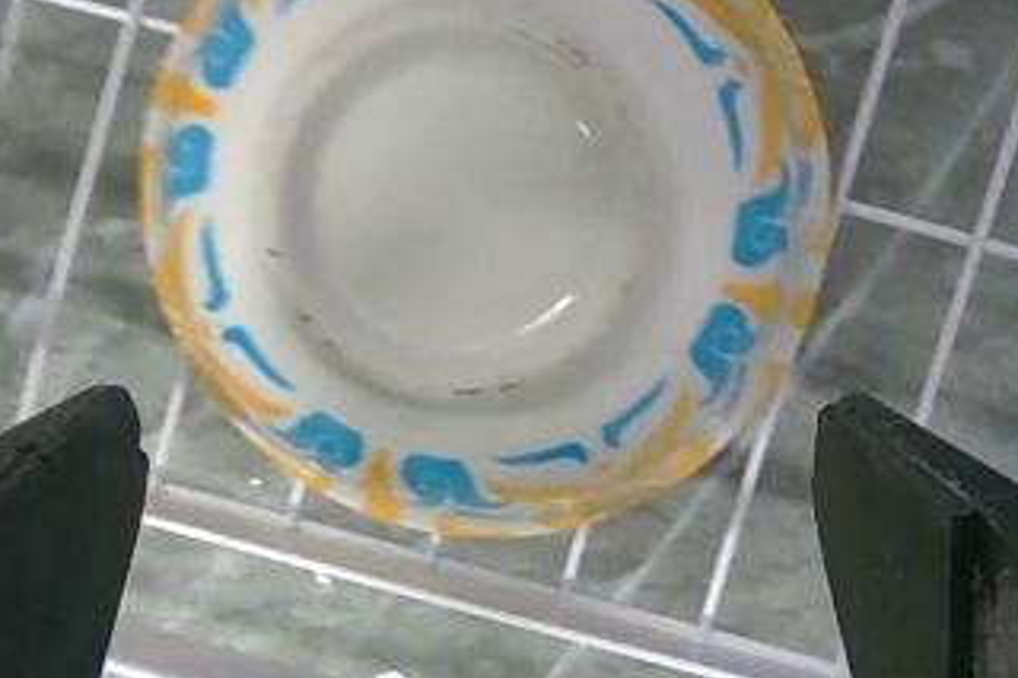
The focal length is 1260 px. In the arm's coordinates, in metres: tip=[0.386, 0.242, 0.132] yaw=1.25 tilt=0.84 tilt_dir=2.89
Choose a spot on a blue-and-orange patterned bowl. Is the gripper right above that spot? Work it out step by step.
Blue-and-orange patterned bowl: at (488, 170)
Where the gripper would land: (515, 375)
Error right in the picture ≈ -0.004 m
Error up in the picture ≈ 0.029 m
Picture right, in the arm's axes = (cos(yaw), sin(yaw)) = (cos(1.25), sin(1.25)) = (0.315, 0.949)
Picture up, in the arm's axes = (-sin(yaw), cos(yaw)) = (-0.949, 0.315)
Move = error right · picture right + error up · picture up = -0.004 · (0.315, 0.949) + 0.029 · (-0.949, 0.315) = (-0.029, 0.005) m
New position = tip + move = (0.386, 0.242) + (-0.029, 0.005) = (0.357, 0.247) m
Distance to move = √((-0.029)² + 0.005²) = 0.029 m
Lined up (within 0.02 m)? 0.029 ≥ 0.02, so no
